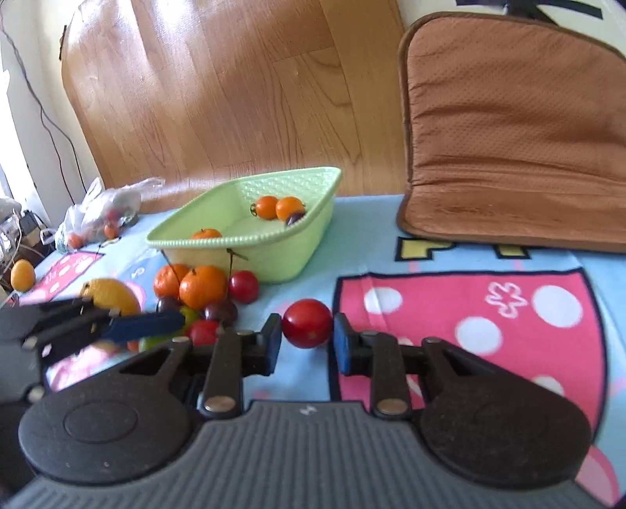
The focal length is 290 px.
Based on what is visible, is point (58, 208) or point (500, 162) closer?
point (500, 162)

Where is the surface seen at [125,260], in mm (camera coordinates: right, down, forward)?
(-209, 13, 291)

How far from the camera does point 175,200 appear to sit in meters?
0.410

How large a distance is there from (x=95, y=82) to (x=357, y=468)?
0.601 metres

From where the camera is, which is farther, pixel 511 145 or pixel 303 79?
pixel 303 79

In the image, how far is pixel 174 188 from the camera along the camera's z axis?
0.413 m

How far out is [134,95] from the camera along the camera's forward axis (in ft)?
1.160

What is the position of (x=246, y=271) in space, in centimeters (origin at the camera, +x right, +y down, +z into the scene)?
(-3.8, 1.4, 18.3)

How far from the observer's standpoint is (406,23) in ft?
0.671

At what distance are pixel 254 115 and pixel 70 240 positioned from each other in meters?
0.362

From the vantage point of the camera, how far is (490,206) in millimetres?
203

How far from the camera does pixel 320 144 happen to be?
12.66 inches

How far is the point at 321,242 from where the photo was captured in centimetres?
23.0

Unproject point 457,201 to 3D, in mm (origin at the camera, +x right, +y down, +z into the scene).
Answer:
(130, -41, 221)

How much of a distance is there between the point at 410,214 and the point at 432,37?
0.175 metres

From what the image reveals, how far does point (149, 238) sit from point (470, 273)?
0.761 feet

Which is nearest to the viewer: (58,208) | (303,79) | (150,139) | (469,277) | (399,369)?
(399,369)

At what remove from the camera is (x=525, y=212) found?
0.183m

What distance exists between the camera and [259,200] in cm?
27.8

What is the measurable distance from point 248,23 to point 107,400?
1.143ft

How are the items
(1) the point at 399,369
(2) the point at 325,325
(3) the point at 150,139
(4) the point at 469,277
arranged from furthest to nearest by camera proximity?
(3) the point at 150,139 → (4) the point at 469,277 → (2) the point at 325,325 → (1) the point at 399,369

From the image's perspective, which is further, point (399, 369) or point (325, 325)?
point (325, 325)

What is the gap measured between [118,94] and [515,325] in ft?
1.869
